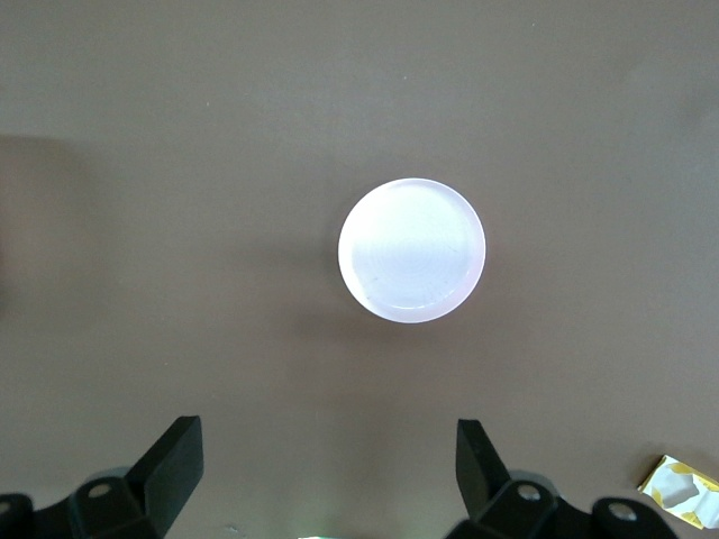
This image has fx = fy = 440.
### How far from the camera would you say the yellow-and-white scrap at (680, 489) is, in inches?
I'd say 24.8 in.

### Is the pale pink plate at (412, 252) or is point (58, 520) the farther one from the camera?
The pale pink plate at (412, 252) is more distant.

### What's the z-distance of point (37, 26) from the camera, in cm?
Roughly 50.8 cm from the viewpoint.

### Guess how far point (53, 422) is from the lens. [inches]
24.5 in, roughly.

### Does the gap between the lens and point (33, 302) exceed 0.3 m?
yes

